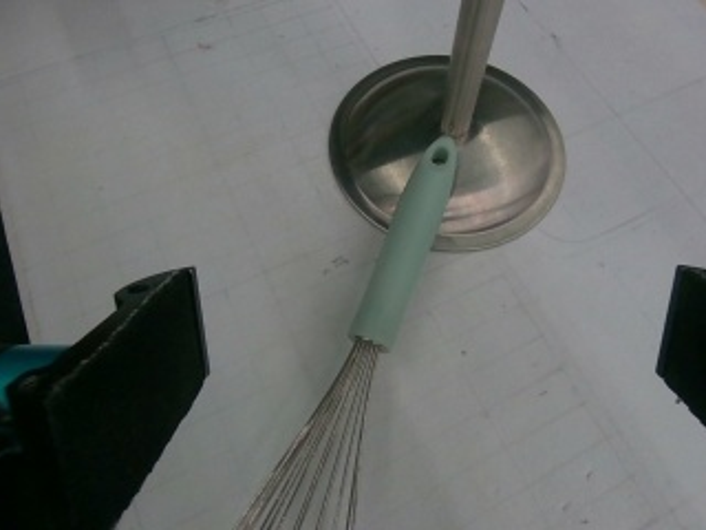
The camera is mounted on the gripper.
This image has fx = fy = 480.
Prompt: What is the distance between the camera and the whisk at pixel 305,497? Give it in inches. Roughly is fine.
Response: 9 inches

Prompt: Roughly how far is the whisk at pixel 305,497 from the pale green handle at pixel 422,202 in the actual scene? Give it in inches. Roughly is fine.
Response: 6 inches

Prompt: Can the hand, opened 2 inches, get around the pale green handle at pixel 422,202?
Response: yes

